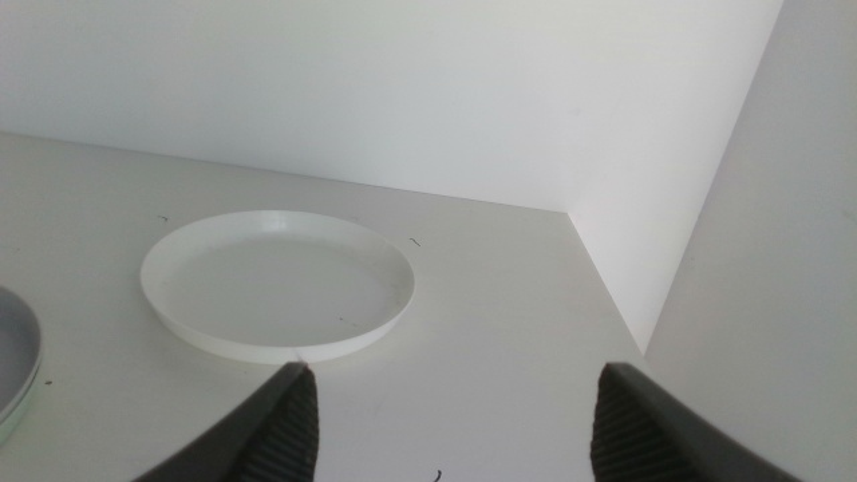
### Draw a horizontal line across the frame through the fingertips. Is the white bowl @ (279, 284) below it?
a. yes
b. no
b.

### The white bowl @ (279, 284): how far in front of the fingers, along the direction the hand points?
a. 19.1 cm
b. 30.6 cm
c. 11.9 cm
b.

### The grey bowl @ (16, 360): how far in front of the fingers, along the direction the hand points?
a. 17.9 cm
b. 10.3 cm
a.

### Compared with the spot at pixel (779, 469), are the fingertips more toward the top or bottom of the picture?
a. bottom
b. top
b.

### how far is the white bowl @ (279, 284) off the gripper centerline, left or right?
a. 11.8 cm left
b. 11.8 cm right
a.

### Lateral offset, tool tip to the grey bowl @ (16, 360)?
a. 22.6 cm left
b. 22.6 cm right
a.

